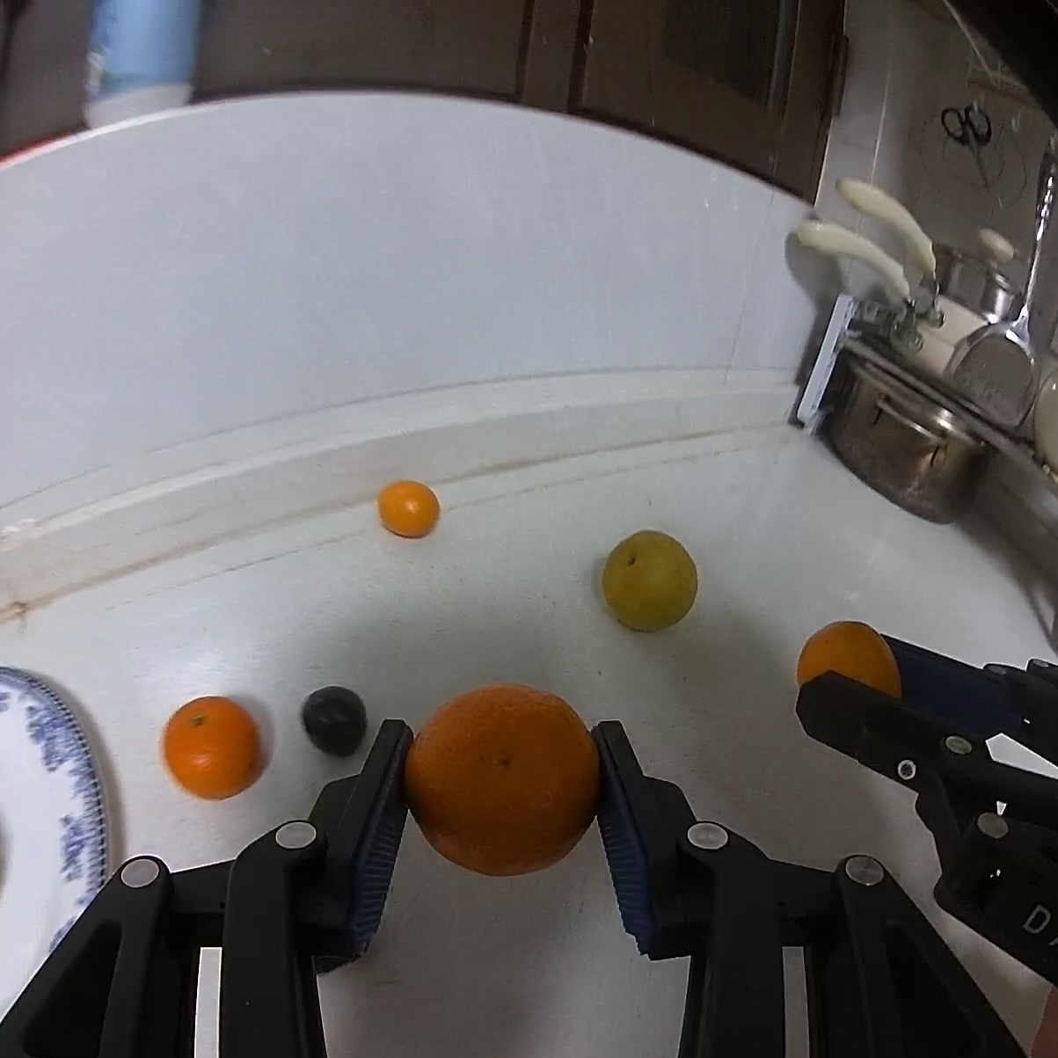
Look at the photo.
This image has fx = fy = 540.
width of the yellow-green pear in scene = 0.05 m
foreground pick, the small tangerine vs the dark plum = The dark plum
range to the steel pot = 0.39 m
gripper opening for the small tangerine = 0.04 m
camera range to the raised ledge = 0.25 m
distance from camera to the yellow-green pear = 0.25 m
